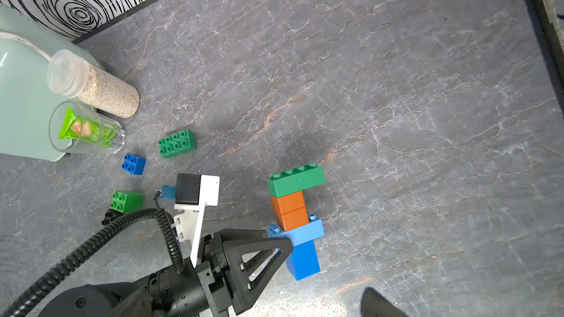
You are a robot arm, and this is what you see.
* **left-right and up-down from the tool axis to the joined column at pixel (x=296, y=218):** right by 47 millimetres, down by 68 millimetres
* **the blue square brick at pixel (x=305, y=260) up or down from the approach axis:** down
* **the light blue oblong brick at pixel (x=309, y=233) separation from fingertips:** 176 millimetres
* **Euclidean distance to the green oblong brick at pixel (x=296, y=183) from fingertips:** 173 millimetres
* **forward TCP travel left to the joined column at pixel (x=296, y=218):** 146 millimetres
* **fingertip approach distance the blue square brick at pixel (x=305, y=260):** 130 millimetres
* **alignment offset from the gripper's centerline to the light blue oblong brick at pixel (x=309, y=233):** right by 63 millimetres, down by 84 millimetres
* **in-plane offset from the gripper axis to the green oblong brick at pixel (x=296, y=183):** right by 47 millimetres, down by 33 millimetres
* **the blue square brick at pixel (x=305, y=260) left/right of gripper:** right
